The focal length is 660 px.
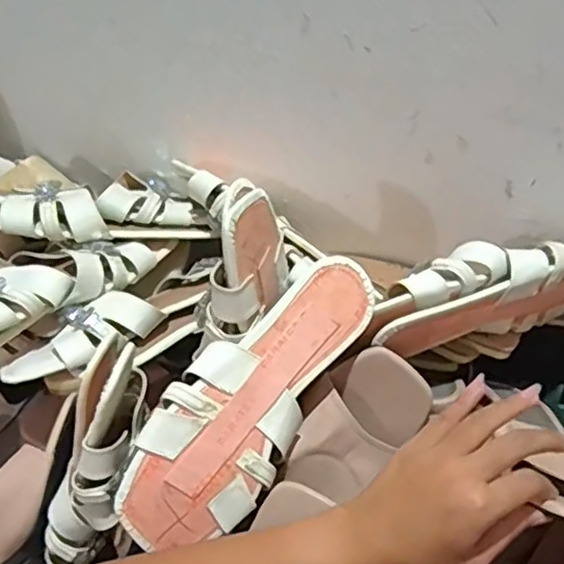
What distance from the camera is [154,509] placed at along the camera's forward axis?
0.42 meters

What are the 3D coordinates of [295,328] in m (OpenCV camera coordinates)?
(0.009, 0.031, 0.438)

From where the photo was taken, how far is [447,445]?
374 mm

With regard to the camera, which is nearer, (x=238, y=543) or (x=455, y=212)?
(x=238, y=543)

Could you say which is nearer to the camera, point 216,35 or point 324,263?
point 324,263

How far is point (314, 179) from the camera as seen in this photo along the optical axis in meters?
0.61

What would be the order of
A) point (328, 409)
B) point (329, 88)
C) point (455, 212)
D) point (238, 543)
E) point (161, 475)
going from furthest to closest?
point (455, 212)
point (329, 88)
point (328, 409)
point (161, 475)
point (238, 543)

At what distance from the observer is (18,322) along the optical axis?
0.49 m

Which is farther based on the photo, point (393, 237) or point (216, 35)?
point (393, 237)

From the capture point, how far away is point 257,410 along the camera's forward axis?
16.87 inches

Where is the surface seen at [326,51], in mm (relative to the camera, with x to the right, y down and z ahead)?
(34, -175, 504)

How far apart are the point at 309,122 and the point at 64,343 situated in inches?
10.75

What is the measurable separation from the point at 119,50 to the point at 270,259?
0.27m

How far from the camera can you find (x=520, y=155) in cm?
51.8

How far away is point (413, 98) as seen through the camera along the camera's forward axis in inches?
20.30

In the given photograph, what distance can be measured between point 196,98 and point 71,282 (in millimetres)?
211

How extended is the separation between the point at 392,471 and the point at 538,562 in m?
0.19

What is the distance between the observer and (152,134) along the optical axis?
65.0cm

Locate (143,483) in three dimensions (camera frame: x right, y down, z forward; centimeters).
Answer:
(-8.9, 12.9, 41.4)

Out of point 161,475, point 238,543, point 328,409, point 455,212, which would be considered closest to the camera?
point 238,543

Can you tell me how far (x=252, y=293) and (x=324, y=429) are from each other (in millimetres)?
119

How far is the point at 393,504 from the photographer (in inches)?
14.36

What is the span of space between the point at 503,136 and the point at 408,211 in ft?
0.37
